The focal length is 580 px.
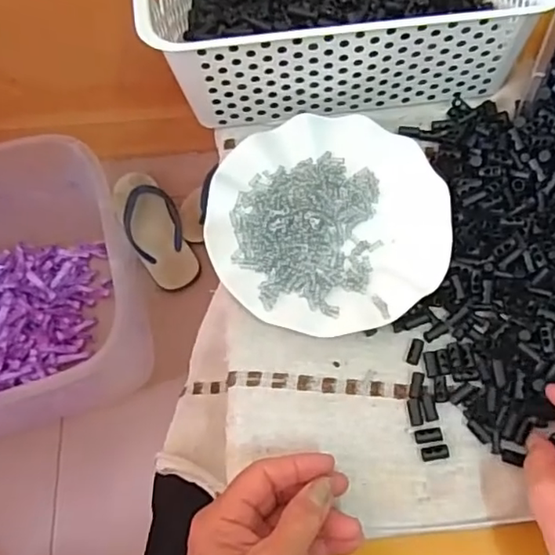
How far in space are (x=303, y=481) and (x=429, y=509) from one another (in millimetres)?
90

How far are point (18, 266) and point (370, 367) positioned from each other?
741 millimetres

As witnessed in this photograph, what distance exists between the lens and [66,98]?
94.0 centimetres

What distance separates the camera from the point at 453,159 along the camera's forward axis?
1.510 feet

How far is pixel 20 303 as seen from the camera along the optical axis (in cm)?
95.2

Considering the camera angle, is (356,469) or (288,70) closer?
(356,469)

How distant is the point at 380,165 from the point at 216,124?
0.142m

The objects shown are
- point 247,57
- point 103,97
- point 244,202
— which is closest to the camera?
point 247,57

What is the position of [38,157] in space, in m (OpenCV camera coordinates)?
(-0.376, -0.190, 0.960)

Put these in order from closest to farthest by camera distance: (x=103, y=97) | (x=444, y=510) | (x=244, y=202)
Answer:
(x=444, y=510)
(x=244, y=202)
(x=103, y=97)

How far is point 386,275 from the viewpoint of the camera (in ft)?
1.428

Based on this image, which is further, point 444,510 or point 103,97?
point 103,97

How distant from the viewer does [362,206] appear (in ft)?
1.519

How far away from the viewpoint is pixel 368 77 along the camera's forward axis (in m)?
0.451

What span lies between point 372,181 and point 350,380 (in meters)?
0.162

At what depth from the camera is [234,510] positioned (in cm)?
34.4

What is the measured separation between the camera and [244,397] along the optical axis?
0.422m

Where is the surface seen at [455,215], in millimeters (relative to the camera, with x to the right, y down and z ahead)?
(136, -48, 435)

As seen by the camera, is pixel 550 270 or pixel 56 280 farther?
pixel 56 280

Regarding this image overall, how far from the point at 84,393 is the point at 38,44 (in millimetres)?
511

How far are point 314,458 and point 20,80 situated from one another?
0.775m

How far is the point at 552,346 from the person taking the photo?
39.6 centimetres

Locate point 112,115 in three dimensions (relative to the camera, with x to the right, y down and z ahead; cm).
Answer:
(-26.7, -26.5, 97.7)
